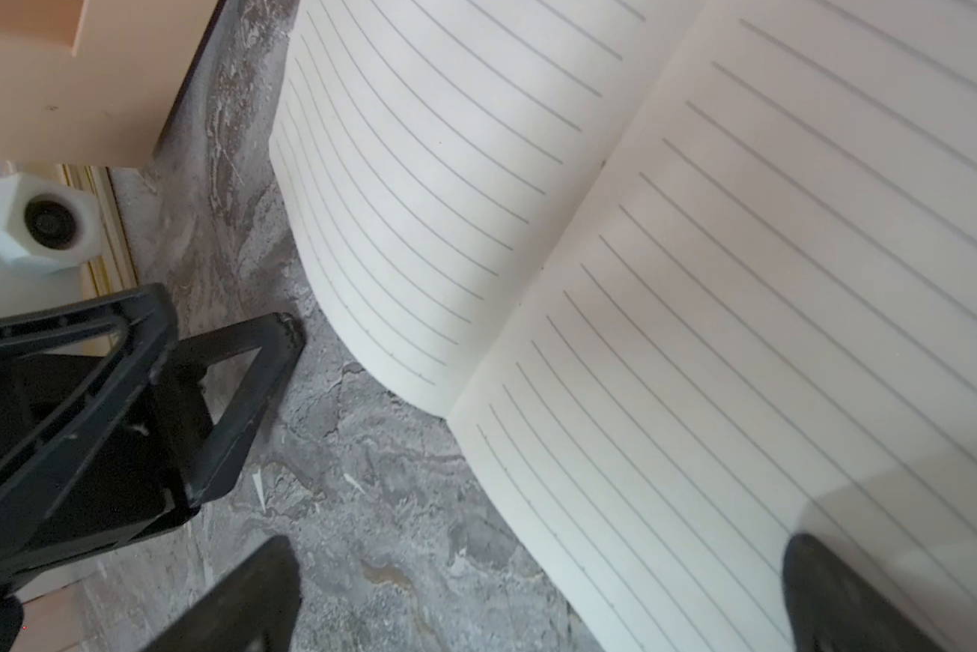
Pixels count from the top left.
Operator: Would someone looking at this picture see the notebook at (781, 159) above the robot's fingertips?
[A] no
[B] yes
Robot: B
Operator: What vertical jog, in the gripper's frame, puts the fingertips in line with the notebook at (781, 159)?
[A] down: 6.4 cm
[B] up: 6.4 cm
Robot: B
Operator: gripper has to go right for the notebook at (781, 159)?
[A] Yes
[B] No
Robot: A
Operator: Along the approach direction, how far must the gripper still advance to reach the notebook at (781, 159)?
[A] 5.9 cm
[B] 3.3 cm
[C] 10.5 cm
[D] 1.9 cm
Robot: B
